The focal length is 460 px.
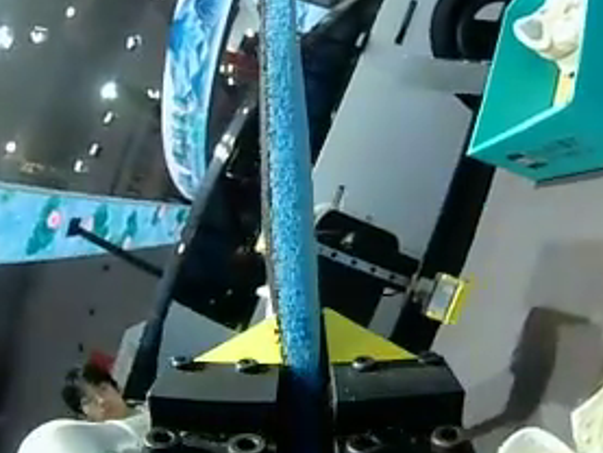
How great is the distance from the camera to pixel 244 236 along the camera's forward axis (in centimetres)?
288.1

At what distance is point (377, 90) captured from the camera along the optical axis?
2.662 m

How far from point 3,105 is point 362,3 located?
4.784 metres

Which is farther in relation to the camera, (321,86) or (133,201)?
(133,201)

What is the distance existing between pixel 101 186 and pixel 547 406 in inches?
288.71

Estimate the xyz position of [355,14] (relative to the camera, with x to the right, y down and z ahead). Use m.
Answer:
(0.342, -1.312, 2.640)

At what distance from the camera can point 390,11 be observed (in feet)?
8.608

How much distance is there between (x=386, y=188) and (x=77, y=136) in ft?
17.014

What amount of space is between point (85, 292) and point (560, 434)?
7.309 metres

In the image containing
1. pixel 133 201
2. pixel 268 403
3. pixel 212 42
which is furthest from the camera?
pixel 133 201

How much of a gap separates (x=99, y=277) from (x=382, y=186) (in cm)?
549.9

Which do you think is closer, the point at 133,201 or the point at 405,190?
the point at 405,190

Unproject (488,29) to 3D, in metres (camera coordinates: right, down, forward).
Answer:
(1.228, -1.241, 2.619)

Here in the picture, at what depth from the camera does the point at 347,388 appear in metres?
0.084

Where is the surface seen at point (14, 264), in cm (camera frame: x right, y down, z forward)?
(-430.1, 74.6, 600.3)

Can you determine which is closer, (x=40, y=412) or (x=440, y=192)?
(x=440, y=192)

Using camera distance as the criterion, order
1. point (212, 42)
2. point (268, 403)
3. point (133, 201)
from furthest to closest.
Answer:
point (133, 201) → point (212, 42) → point (268, 403)

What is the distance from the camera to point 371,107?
8.764 ft

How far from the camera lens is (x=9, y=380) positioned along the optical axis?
648.8 cm

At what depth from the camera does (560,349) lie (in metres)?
0.490

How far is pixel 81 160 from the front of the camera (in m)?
6.342

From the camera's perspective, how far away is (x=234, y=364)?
0.314ft

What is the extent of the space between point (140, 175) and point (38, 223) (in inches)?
76.06
